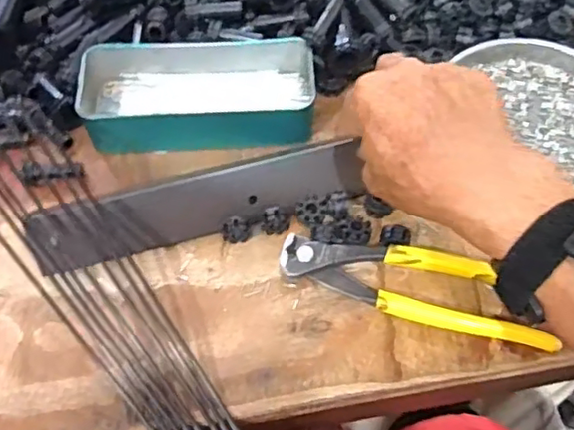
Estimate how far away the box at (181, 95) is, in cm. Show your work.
Edges: (74, 100), (316, 92)
Actual size across the view ≈ 16.6 cm
Apparent size = √((316 - 74)² + (100 - 92)²) = 242 px
Focal length ≈ 630 px
Depth = focal length × actual size / apparent size = 630 × 16.6 / 242 = 43.2 cm
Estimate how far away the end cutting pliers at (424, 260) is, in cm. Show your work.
Edges: (282, 276), (553, 335)
Actual size across the view ≈ 16.4 cm
Apparent size = √((553 - 282)² + (335 - 276)²) = 277 px
Depth = focal length × actual size / apparent size = 630 × 16.4 / 277 = 37.3 cm
